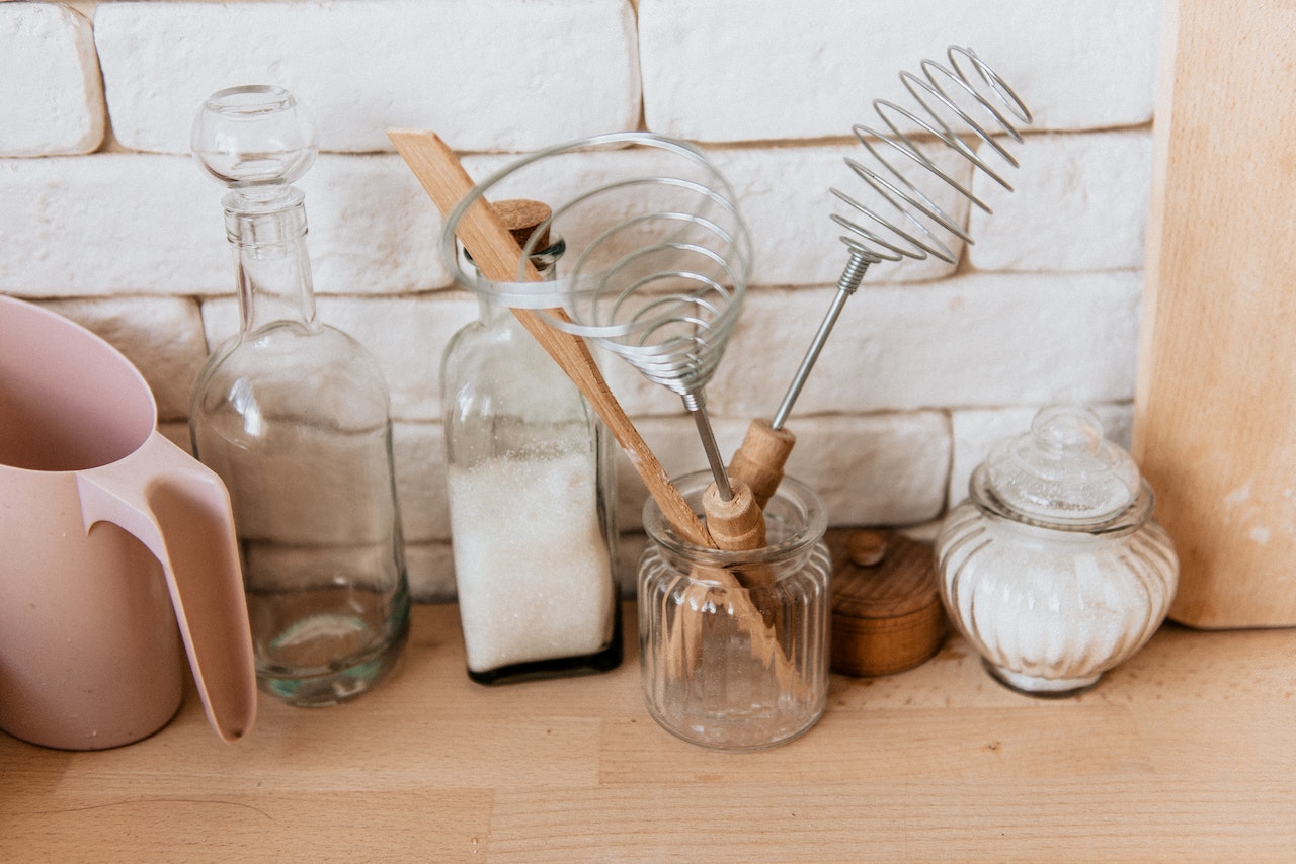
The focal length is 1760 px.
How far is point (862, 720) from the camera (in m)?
0.774
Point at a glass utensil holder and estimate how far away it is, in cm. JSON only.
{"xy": [737, 627], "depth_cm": 75.5}
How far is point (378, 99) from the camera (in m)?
0.754
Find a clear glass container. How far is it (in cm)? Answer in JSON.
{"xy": [299, 428], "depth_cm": 77.1}
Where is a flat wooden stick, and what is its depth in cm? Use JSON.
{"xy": [555, 340], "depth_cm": 69.7}
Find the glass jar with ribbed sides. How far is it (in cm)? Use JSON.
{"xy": [1055, 558], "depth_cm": 75.2}
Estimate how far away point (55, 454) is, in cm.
78.5
